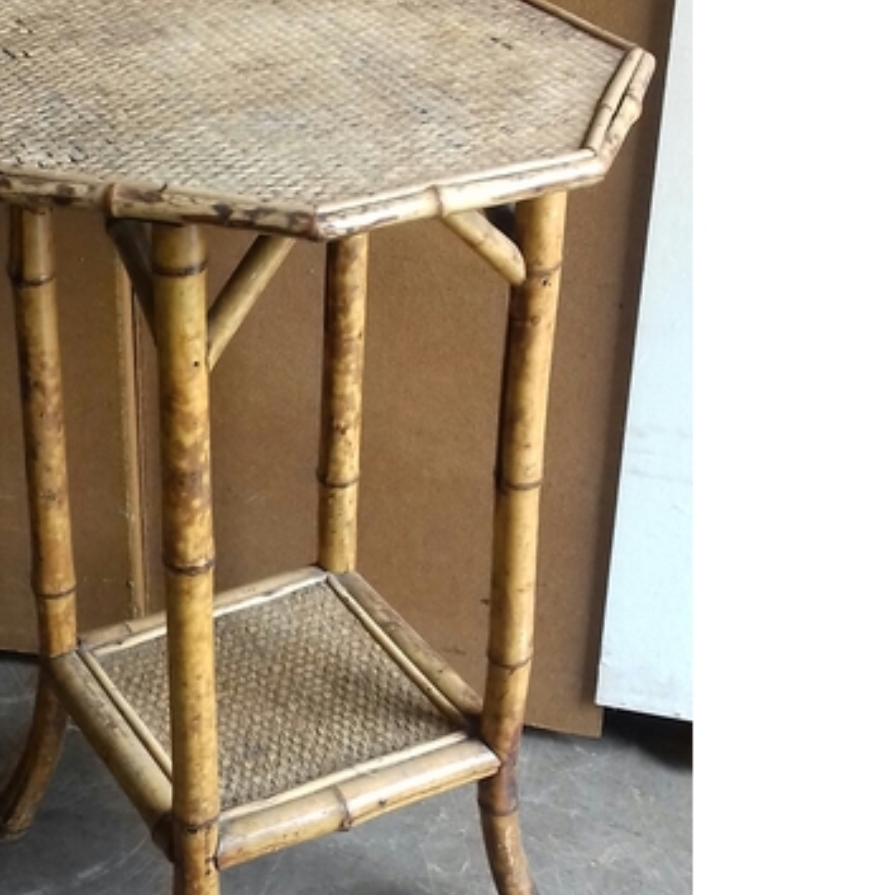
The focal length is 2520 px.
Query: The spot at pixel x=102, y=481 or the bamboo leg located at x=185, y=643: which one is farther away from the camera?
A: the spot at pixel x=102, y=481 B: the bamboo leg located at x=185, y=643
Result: A
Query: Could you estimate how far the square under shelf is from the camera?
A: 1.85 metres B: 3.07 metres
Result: A
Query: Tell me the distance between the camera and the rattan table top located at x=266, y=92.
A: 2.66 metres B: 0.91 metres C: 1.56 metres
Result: C
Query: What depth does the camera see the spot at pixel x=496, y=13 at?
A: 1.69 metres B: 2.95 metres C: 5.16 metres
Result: A
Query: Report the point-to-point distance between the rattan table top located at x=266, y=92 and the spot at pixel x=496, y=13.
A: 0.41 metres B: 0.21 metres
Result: B
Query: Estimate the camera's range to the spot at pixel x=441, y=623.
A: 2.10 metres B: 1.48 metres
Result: A
